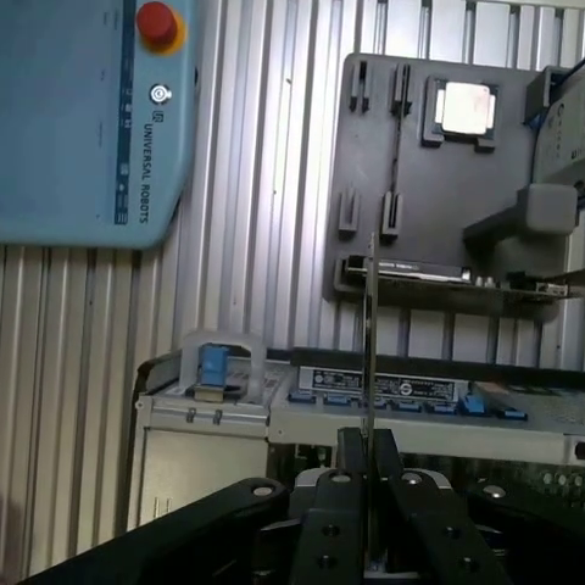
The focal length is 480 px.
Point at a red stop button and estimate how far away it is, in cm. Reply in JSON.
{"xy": [156, 23], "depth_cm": 35.9}
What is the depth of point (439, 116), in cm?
40.2
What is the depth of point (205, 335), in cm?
27.7
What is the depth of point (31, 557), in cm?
41.4
